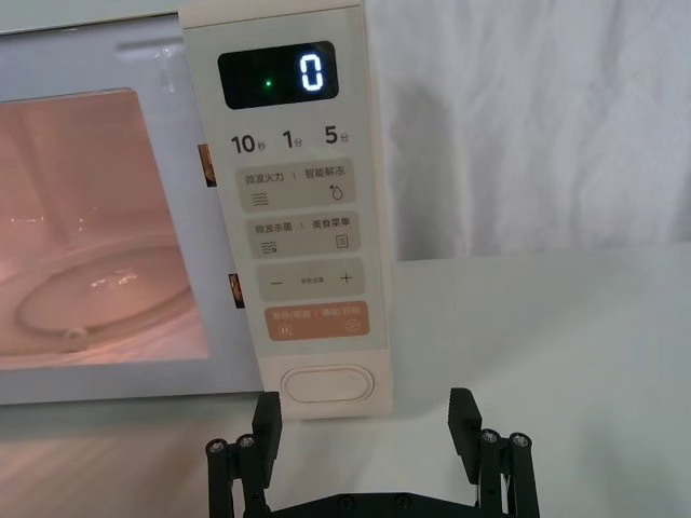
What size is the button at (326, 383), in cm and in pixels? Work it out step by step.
Real size ~ 5.7 cm
Opposite edges: (282, 386), (373, 381)
Size in pixels = sqrt((373 - 282)**2 + (386 - 381)**2) = 91 px
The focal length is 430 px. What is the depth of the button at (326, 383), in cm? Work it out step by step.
Distance from the camera = focal length * real size / size in pixels = 430 * 5.7 / 91 = 26.9 cm
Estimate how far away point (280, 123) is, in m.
0.199
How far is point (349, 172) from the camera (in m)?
0.208
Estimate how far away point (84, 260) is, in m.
0.472
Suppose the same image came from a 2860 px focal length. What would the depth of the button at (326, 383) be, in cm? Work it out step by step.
Distance from the camera = focal length * real size / size in pixels = 2860 * 5.7 / 91 = 179.1 cm
